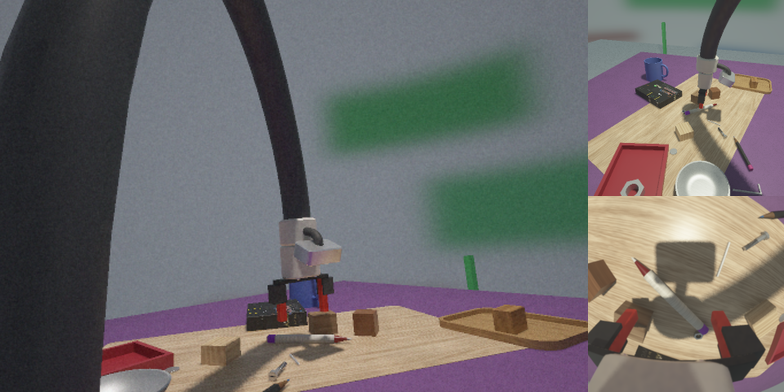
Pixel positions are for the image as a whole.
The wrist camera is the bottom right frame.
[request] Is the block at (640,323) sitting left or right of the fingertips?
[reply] For the block at (640,323), it's left.
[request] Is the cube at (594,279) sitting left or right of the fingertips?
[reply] For the cube at (594,279), it's left.
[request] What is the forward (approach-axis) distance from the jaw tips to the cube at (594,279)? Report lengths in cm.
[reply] 0.8 centimeters forward.
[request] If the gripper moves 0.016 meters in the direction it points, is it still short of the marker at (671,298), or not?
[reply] Yes
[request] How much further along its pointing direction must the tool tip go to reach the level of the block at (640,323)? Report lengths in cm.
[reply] 0.9 centimeters or so.
